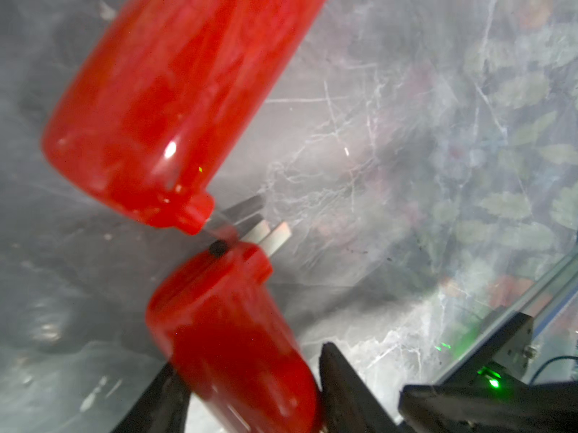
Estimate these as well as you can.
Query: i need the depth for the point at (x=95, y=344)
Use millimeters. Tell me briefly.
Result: From the viewpoint of this photo, the point at (x=95, y=344) is 72mm away.
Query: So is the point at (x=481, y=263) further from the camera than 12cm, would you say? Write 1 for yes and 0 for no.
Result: 1
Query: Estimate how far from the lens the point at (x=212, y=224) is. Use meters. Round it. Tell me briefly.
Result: Measured from the camera, the point at (x=212, y=224) is 0.09m away.
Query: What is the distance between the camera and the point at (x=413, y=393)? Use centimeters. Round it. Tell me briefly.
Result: The z-distance from the camera to the point at (x=413, y=393) is 10cm.
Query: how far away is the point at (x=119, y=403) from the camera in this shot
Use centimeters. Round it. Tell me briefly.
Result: From where the picture was taken, the point at (x=119, y=403) is about 8cm away.
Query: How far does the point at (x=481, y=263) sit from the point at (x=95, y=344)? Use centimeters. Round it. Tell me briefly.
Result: The distance of the point at (x=95, y=344) from the point at (x=481, y=263) is about 26cm.
